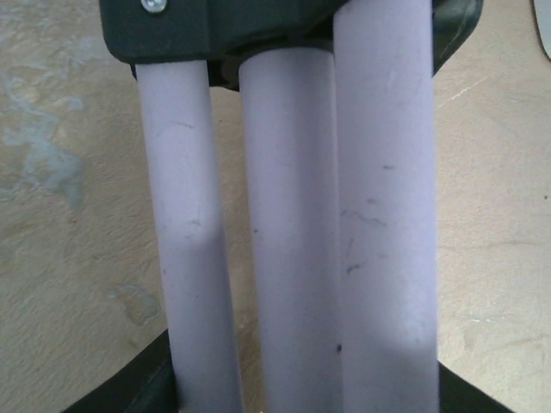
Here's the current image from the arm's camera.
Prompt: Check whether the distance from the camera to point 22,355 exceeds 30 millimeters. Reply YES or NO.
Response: YES

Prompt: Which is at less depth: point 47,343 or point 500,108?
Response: Point 47,343

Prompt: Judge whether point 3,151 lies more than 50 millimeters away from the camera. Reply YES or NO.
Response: YES

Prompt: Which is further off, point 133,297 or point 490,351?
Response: Point 490,351

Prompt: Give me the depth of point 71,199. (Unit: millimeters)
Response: 90 millimeters

